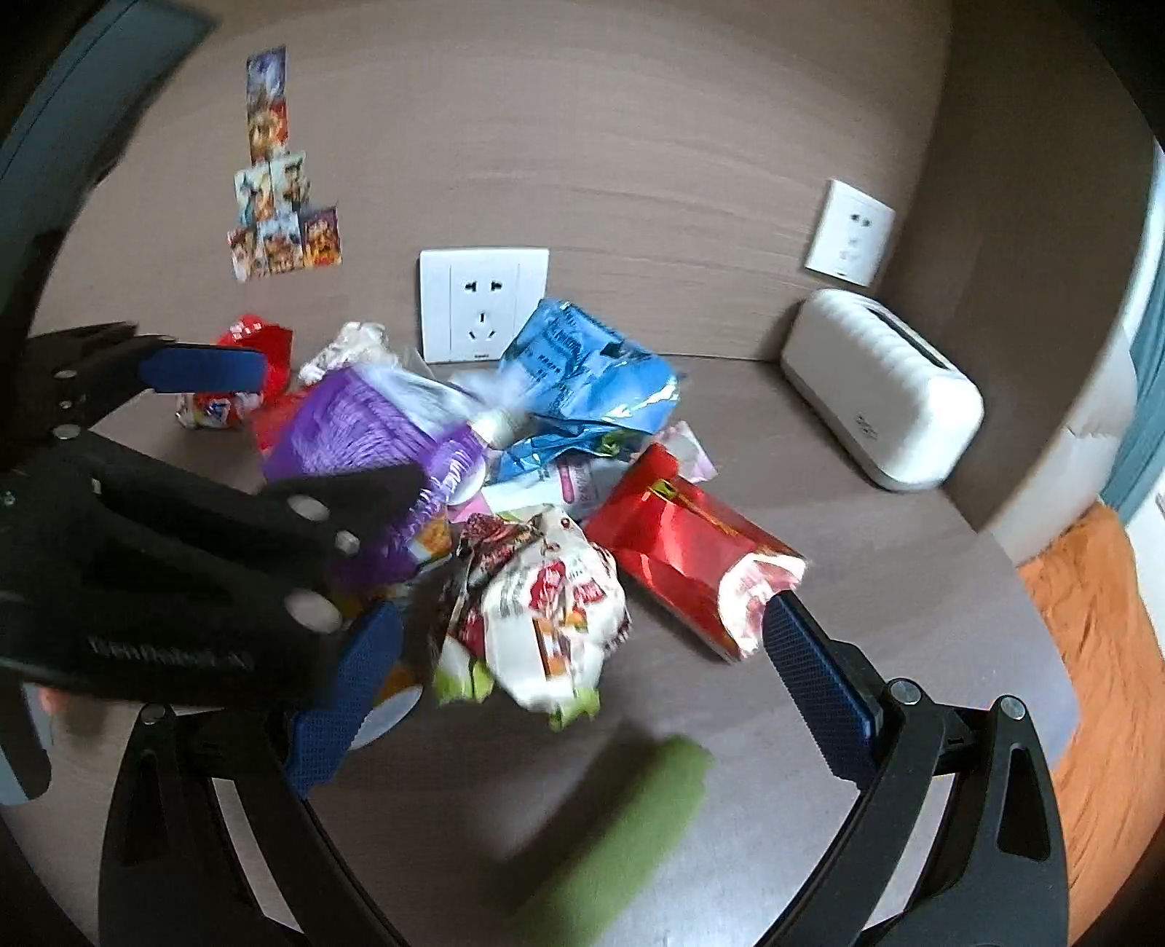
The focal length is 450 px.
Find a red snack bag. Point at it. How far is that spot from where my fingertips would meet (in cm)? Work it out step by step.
Where the fingertips would meet: pixel (583, 601), depth: about 12.9 cm
Red snack bag: pixel (710, 564), depth: about 17.1 cm
Forward = object depth - fingertip depth = 17.1 - 12.9 = 4.2 cm
Right of the fingertips: about 5.1 cm
Down from the fingertips: about -0.2 cm
Distance = sqrt(forward^2 + right^2 + down^2) = sqrt(4.2^2 + 5.1^2 + (-0.2)^2) = 6.6 cm
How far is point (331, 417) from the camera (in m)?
0.140
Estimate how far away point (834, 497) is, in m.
0.264
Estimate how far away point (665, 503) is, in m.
0.182
